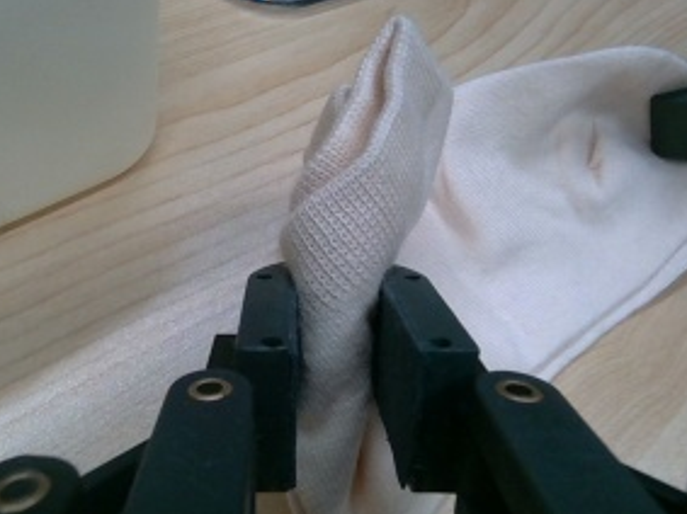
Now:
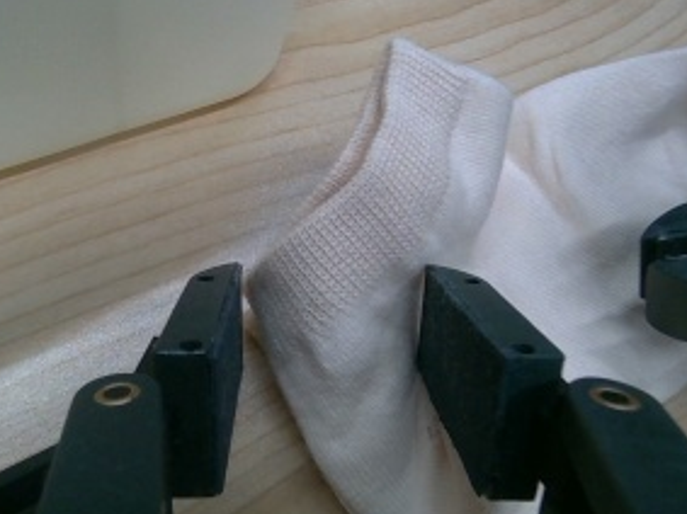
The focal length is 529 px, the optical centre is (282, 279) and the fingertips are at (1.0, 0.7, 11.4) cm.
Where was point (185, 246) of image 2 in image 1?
[72, 324]
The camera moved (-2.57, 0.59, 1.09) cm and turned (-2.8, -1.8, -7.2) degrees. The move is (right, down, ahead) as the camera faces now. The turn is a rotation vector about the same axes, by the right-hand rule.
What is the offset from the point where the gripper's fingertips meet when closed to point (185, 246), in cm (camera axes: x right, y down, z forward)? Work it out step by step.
Same point in image 1: (72, 324)
Lens distortion: small
Corrected for the turn = (72, 324) rotated by (2.8, 1.8, 7.2) degrees = (89, 272)
Disparity in x = 89 - 185 = -96 px
Pixels from centre = 89 - 282 = -193 px
Depth = (focal length * move right - pixels from centre * move ahead) / disparity = (529 * (-2.57) - (-193) * 1.09) / (-96) = (-1359.53 - (-210.37)) / (-96) = -1149.16 / (-96) = 12.0 cm
Right of the camera = (x - centre x) * depth / focal length = (185 - 282) * 12.0 / 529 = -2.2 cm
Down from the camera = (y - centre y) * depth / focal length = (246 - 279) * 12.0 / 529 = -0.7 cm
From the fingertips = (right, down, depth) - fingertips = (-2.2, -0.7, 12.0) - (1.0, 0.7, 11.4) = (-3.2, -1.4, 0.6) cm
If I closed now, would that point be between the fingertips? maybe
